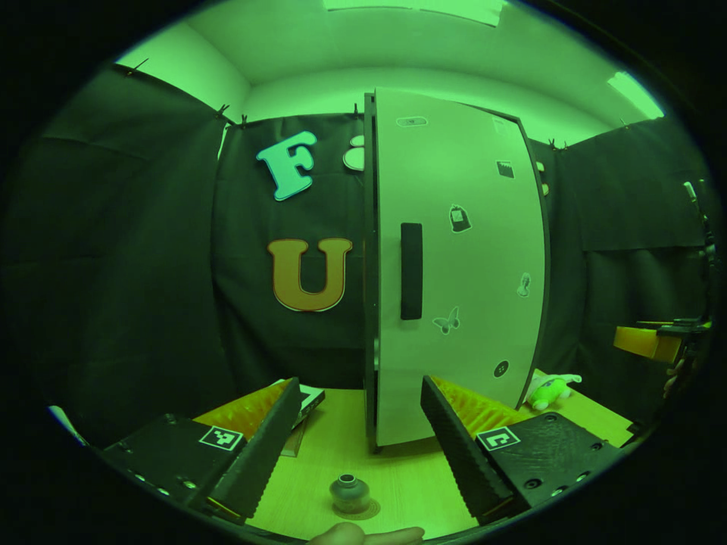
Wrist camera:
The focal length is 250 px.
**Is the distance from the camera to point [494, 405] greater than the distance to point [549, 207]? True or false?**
false

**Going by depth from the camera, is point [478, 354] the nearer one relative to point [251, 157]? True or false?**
true

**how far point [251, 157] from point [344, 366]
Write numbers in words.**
one thousand fifty-three millimetres

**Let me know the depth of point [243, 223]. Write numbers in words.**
eight hundred forty-nine millimetres

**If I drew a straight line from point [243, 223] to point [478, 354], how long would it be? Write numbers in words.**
nine hundred eleven millimetres

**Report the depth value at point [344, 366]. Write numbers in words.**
eight hundred forty-six millimetres

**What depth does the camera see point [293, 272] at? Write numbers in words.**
eight hundred fifty millimetres

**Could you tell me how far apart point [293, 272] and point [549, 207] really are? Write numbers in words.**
one thousand one hundred ninety-six millimetres

